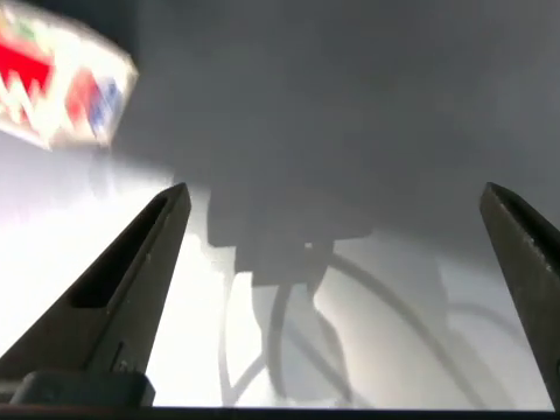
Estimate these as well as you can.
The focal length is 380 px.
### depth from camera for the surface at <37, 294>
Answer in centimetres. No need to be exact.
17

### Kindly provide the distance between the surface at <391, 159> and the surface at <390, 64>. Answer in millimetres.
48

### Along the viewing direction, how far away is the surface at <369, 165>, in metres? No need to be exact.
0.19

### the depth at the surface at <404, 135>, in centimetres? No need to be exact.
19

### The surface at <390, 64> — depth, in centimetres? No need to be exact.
19

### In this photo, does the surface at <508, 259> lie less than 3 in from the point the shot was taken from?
no

